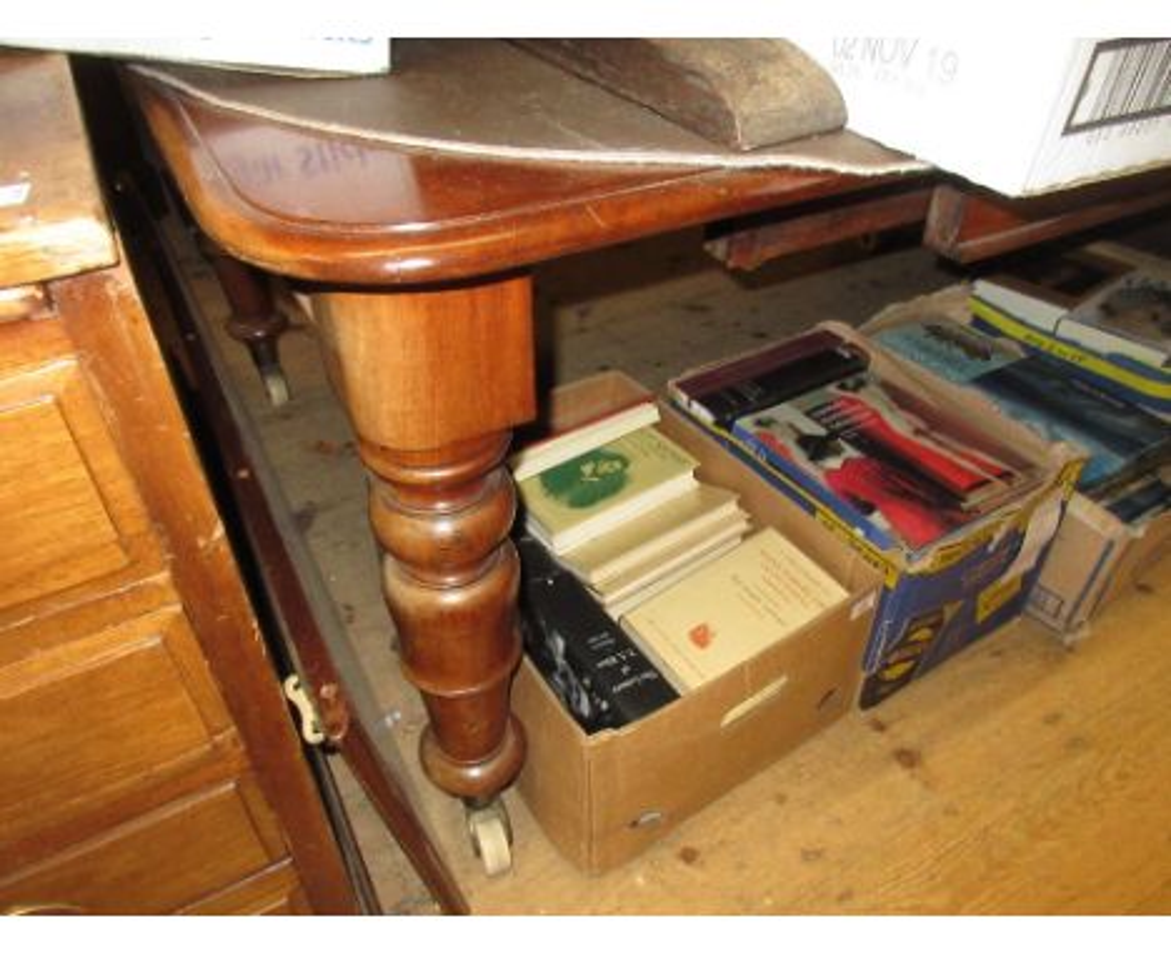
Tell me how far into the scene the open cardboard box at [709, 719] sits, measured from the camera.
Depth: 1.2 metres.
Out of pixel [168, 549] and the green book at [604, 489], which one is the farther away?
The green book at [604, 489] is farther.
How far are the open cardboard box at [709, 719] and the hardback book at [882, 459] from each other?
That's roughly 0.4 metres.
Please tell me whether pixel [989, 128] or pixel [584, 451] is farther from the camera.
It's pixel [584, 451].
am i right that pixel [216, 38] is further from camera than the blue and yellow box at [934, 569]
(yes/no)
No
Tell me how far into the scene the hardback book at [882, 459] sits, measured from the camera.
Roughly 1.4 metres.
